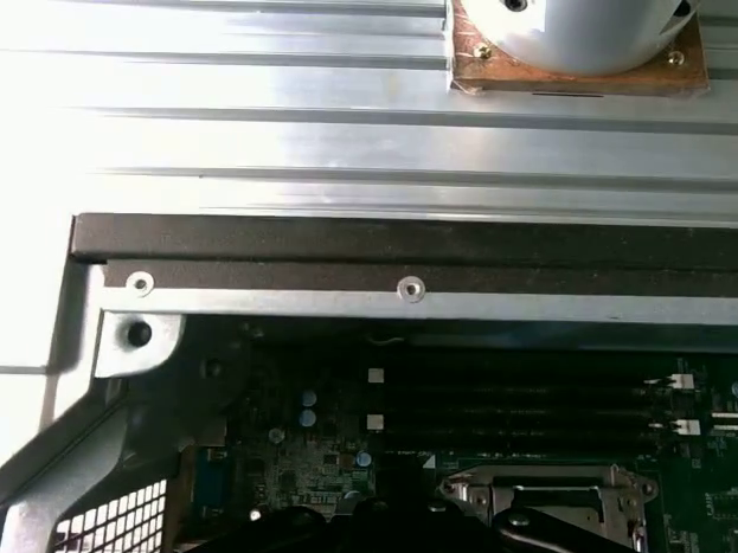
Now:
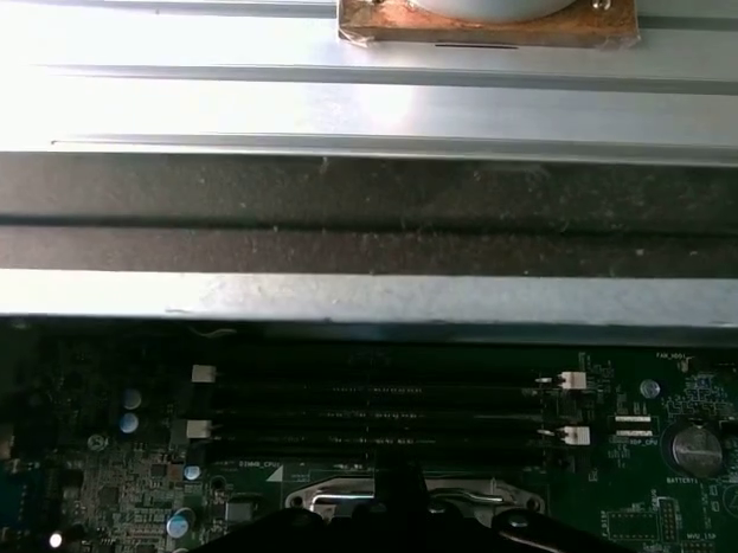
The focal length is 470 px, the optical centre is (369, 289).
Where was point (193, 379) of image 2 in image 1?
[369, 380]
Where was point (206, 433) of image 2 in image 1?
[382, 426]
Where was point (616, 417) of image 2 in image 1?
[713, 414]
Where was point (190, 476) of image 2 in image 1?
[362, 463]
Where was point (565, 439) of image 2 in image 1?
[678, 431]
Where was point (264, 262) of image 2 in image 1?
[659, 289]
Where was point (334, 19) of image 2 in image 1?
[446, 71]
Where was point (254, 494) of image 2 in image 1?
[412, 479]
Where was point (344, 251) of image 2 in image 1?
[703, 283]
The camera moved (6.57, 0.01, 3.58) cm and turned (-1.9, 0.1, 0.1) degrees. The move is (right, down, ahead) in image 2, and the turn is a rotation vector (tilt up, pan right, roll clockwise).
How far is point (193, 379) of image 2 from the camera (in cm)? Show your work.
In image 1: (369, 380)
Lens distortion: small
Without the rotation = (369, 380) rotated by (1.9, -0.1, -0.1) degrees = (368, 364)
Shift in x = 368 - 193 = 175 px
Pixels from centre = 368 - 369 = -1 px
Depth = (focal length * move right - pixels from centre * move ahead) / shift = (470 * 6.57 - (-1) * 3.58) / 175 = (3087.9 - (-3.58)) / 175 = 3091.48 / 175 = 17.7 cm
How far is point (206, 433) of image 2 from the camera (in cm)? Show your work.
In image 1: (382, 426)
Lens distortion: small
Without the rotation = (382, 426) rotated by (1.9, -0.1, -0.1) degrees = (381, 409)
Shift in x = 381 - 206 = 175 px
Pixels from centre = 381 - 369 = 12 px
Depth = (focal length * move right - pixels from centre * move ahead) / shift = (470 * 6.57 - 12 * 3.58) / 175 = (3087.9 - 42.96) / 175 = 3044.94 / 175 = 17.4 cm
